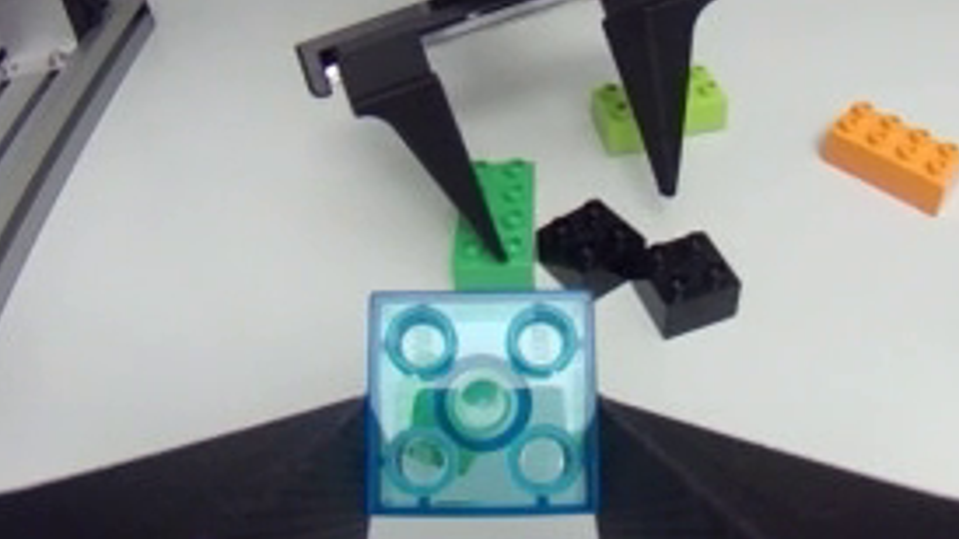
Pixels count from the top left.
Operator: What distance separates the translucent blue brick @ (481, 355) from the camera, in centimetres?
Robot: The camera is 10.8 centimetres from the translucent blue brick @ (481, 355).
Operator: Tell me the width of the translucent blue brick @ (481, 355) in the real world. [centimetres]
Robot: About 3.0 centimetres across.
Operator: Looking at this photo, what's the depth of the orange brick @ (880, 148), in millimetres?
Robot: About 335 millimetres.
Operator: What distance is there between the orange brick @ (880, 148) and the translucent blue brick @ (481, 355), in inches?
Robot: About 11.5 inches.
